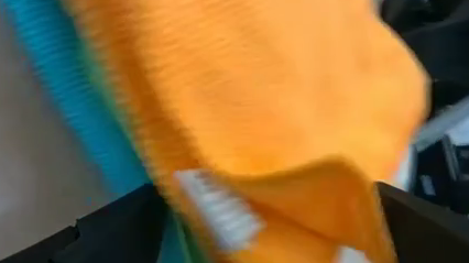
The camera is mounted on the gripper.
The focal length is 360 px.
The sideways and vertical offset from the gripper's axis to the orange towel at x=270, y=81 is 1 mm right and 32 mm up.
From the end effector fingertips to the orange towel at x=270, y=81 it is 37 mm.
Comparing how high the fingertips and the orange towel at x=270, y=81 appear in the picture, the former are lower.
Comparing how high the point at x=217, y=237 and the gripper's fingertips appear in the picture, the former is lower.
